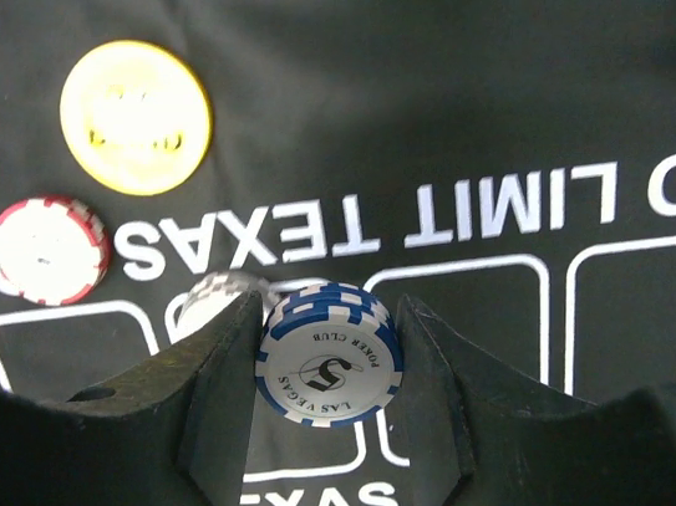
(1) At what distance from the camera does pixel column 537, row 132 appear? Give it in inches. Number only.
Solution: 6.6
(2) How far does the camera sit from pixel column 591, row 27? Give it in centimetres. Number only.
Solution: 15.5
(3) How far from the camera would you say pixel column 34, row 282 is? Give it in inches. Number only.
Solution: 7.2
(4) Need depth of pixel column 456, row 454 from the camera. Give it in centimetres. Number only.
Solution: 7.9
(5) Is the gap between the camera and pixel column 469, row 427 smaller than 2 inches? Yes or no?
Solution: no
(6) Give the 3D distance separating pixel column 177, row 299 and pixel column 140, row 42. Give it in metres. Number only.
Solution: 0.094
